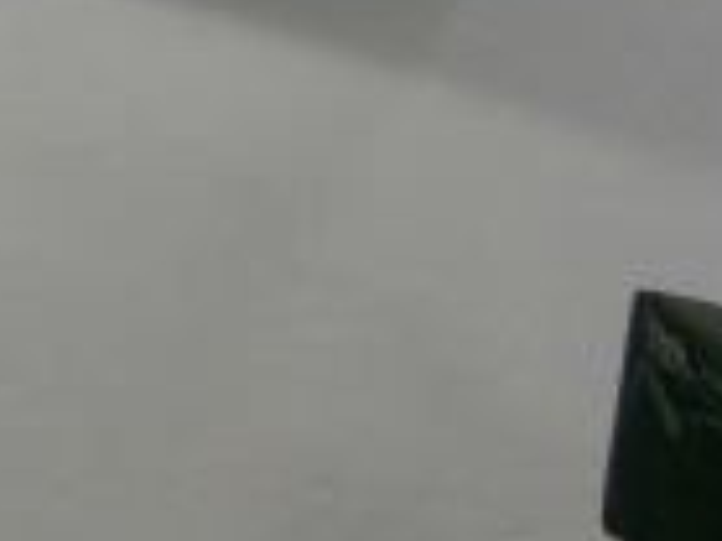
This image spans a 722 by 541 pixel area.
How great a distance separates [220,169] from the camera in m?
0.206

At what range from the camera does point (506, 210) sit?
208 mm

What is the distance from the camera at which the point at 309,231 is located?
0.199 m

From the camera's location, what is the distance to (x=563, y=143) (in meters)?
0.219

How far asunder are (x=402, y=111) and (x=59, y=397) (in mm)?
87

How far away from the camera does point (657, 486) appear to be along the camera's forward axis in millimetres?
97

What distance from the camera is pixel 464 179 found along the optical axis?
0.691 ft

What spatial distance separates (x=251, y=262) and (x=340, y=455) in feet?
0.126

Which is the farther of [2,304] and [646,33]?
[646,33]

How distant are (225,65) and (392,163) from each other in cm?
3.9

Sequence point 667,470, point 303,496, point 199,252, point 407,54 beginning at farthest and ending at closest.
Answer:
point 407,54 → point 199,252 → point 303,496 → point 667,470

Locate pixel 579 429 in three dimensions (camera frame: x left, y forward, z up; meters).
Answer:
(-0.032, 0.183, -0.025)

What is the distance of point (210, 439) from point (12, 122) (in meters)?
0.076

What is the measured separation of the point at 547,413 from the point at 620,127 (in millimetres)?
65

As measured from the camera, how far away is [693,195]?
21.5 cm

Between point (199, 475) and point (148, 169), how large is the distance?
6.2 centimetres

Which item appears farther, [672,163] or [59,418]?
[672,163]

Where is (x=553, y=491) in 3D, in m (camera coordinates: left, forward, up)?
(-0.028, 0.176, -0.033)

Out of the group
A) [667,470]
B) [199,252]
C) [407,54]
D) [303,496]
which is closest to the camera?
[667,470]

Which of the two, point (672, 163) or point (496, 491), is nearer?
point (496, 491)

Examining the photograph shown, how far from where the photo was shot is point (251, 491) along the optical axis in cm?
16.9

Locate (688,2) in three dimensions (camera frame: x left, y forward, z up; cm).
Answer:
(-6.4, 24.6, 5.4)

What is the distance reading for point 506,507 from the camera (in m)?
0.173
